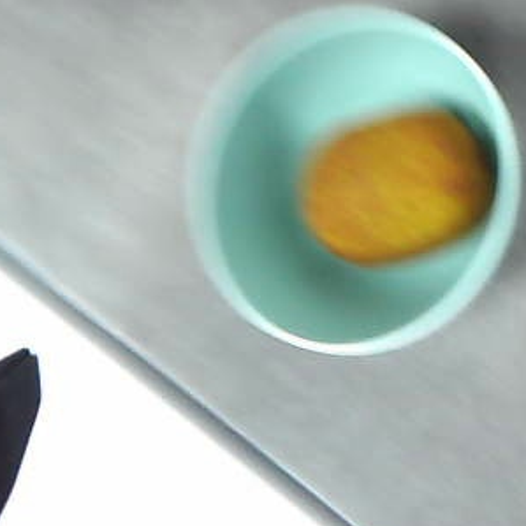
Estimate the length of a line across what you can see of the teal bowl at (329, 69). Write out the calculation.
True size ≈ 12.1 cm
Edge pixels: (230, 303), (472, 61)
Size in the image = √((472 - 230)² + (303 - 61)²) = 342 px
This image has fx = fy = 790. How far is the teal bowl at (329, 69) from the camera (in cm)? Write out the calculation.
Depth = focal length · true size / size in the image = 790 · 12.1 / 342 = 28.0 cm
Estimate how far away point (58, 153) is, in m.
0.403
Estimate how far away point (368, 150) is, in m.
0.286
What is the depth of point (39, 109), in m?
0.412
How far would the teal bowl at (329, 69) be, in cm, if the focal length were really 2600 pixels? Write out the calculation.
Depth = focal length · true size / size in the image = 2600 · 12.1 / 342 = 92.0 cm
